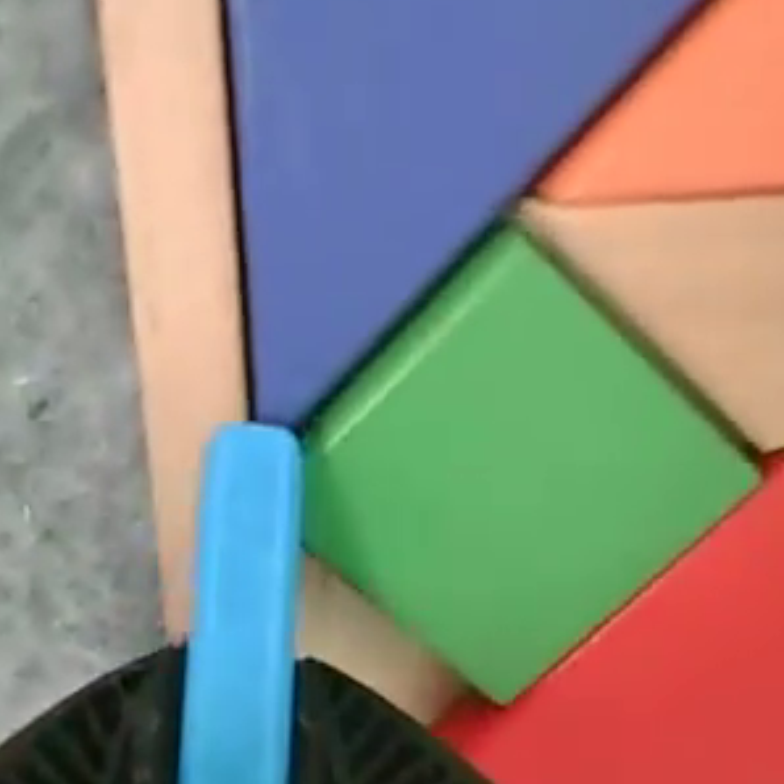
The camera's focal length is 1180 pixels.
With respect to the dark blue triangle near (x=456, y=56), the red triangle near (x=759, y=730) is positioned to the right in the frame.
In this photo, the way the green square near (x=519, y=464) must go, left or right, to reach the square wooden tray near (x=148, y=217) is left.
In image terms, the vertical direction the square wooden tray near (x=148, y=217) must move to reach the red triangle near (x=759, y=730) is down.
